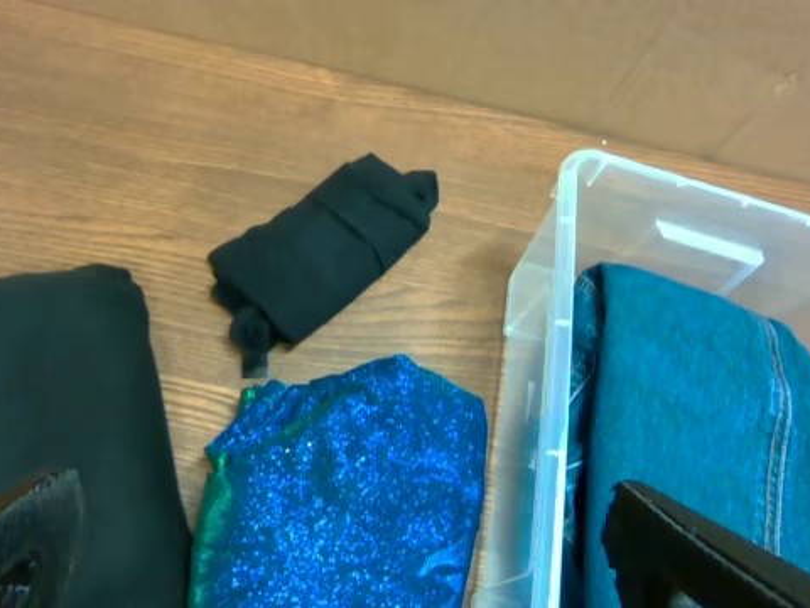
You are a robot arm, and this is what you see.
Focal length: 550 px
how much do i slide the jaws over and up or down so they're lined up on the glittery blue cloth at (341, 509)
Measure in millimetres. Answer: 0 millimeters to the right / 173 millimeters down
